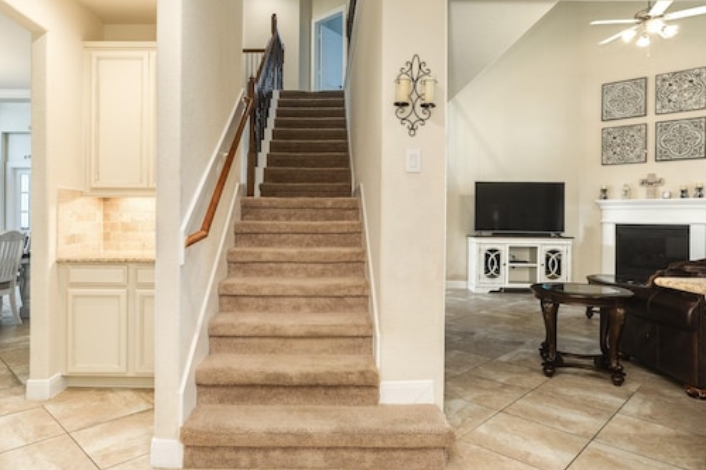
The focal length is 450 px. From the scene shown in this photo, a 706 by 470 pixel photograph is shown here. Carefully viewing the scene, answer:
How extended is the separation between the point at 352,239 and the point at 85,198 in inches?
81.2

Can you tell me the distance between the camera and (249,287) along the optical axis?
2933 millimetres

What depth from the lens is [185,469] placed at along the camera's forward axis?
6.87ft

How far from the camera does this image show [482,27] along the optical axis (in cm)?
340

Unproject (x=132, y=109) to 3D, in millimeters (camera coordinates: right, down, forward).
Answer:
(-1637, -930, 3168)

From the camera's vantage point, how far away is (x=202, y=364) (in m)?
2.42

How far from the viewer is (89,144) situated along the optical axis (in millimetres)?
3166

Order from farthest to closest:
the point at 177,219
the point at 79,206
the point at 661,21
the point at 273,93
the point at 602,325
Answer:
1. the point at 273,93
2. the point at 661,21
3. the point at 602,325
4. the point at 79,206
5. the point at 177,219

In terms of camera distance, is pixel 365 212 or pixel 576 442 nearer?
pixel 576 442

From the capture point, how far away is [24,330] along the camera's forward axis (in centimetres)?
442

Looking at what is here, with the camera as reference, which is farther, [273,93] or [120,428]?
[273,93]

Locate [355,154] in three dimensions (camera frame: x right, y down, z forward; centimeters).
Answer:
(1, -81, 448)

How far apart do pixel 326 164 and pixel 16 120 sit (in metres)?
7.20

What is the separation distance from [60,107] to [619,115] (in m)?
7.55

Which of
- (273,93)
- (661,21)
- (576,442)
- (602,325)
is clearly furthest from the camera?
(273,93)

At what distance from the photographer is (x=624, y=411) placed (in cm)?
296

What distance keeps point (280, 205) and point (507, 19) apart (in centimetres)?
226

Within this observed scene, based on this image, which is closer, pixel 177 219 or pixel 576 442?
pixel 177 219

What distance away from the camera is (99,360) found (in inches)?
116

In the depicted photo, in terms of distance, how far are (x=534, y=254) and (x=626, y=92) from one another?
2.82m

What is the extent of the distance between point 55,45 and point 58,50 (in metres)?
0.03

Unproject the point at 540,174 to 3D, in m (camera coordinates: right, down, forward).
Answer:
(3.09, -1.02, 7.71)

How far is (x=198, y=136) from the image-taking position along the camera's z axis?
2.40 m
